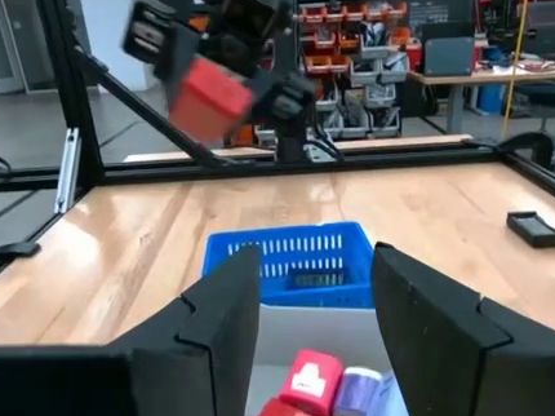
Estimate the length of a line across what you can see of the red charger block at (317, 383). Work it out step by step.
Actual size ≈ 3.2 cm
Edge pixels: (289, 371), (335, 391)
Apparent size = √((335 - 289)² + (391 - 371)²) = 50 px
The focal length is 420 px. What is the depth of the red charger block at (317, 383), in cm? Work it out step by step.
Distance from the camera = focal length × actual size / apparent size = 420 × 3.2 / 50 = 26.9 cm
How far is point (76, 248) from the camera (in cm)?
52.3
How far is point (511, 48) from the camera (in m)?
2.59
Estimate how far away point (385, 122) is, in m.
2.27
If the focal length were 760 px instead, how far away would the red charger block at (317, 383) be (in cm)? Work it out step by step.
Distance from the camera = focal length × actual size / apparent size = 760 × 3.2 / 50 = 48.6 cm
